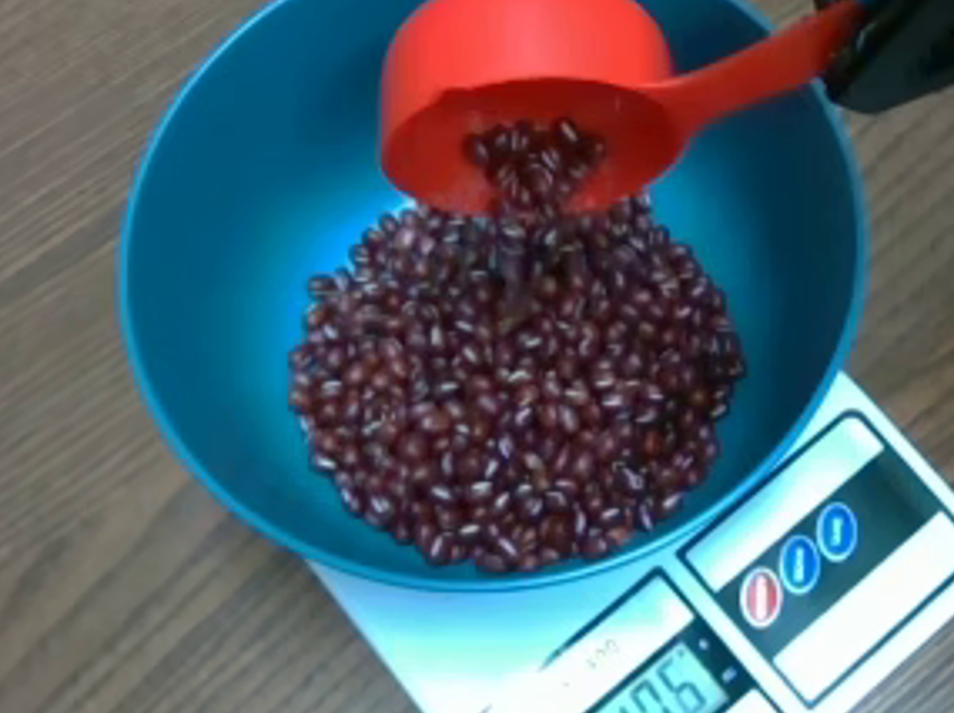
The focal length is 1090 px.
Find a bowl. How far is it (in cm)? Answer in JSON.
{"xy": [262, 189], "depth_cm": 28.4}
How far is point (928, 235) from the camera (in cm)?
35.5
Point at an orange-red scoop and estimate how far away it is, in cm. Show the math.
Pixel: (530, 41)
Opposite edges: (383, 92), (784, 92)
Size in the image = 784 - 383 = 401 px
Actual size: about 8.0 cm
Distance from the camera = focal length * actual size / size in the image = 1090 * 8.0 / 401 = 21.7 cm
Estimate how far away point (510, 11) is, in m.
0.205
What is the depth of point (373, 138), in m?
0.303
